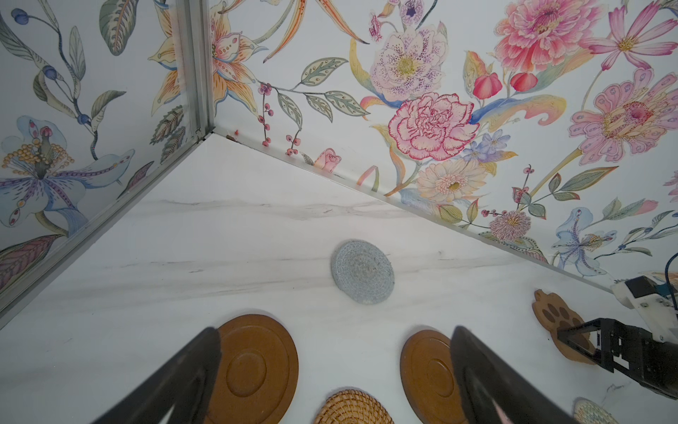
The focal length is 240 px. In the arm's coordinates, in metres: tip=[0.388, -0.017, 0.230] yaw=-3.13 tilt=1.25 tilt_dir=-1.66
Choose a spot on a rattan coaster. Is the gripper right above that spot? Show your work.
Rattan coaster: pixel (351, 407)
Where the gripper would land: (269, 412)
Offset right in the image ~ 0.090 m
Offset up in the image ~ 0.007 m
Image right, in the arm's axes = (cos(yaw), sin(yaw)) = (cos(-3.13), sin(-3.13)) = (-1.000, -0.012)
Image up, in the arm's axes = (-sin(yaw), cos(yaw)) = (0.012, -1.000)
Move = offset right * image right + offset up * image up = 0.090 * (-1.000, -0.012) + 0.007 * (0.012, -1.000) = (-0.090, -0.008) m
Target = tip + move = (0.388, -0.017) + (-0.090, -0.008) = (0.298, -0.025) m
Distance to move = sqrt((-0.090)**2 + (-0.008)**2) = 0.090 m
Lined up (within 0.02 m)? 0.090 >= 0.02, so no
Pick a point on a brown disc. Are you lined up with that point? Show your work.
Brown disc: pixel (255, 386)
Where the gripper would land: (269, 412)
Offset right in the image ~ -0.018 m
Offset up in the image ~ 0.020 m
Image right, in the arm's axes = (cos(yaw), sin(yaw)) = (cos(-3.13), sin(-3.13)) = (-1.000, -0.012)
Image up, in the arm's axes = (-sin(yaw), cos(yaw)) = (0.012, -1.000)
Move = offset right * image right + offset up * image up = -0.018 * (-1.000, -0.012) + 0.020 * (0.012, -1.000) = (0.018, -0.020) m
Target = tip + move = (0.388, -0.017) + (0.018, -0.020) = (0.406, -0.037) m
Distance to move = sqrt(0.018**2 + (-0.020)**2) = 0.027 m
Lined up (within 0.02 m)? 0.027 >= 0.02, so no
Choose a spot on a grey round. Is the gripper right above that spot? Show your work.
Grey round: pixel (361, 265)
Where the gripper would land: (269, 412)
Offset right in the image ~ 0.116 m
Offset up in the image ~ 0.180 m
Image right, in the arm's axes = (cos(yaw), sin(yaw)) = (cos(-3.13), sin(-3.13)) = (-1.000, -0.012)
Image up, in the arm's axes = (-sin(yaw), cos(yaw)) = (0.012, -1.000)
Move = offset right * image right + offset up * image up = 0.116 * (-1.000, -0.012) + 0.180 * (0.012, -1.000) = (-0.114, -0.181) m
Target = tip + move = (0.388, -0.017) + (-0.114, -0.181) = (0.274, -0.198) m
Distance to move = sqrt((-0.114)**2 + (-0.181)**2) = 0.214 m
Lined up (within 0.02 m)? 0.214 >= 0.02, so no
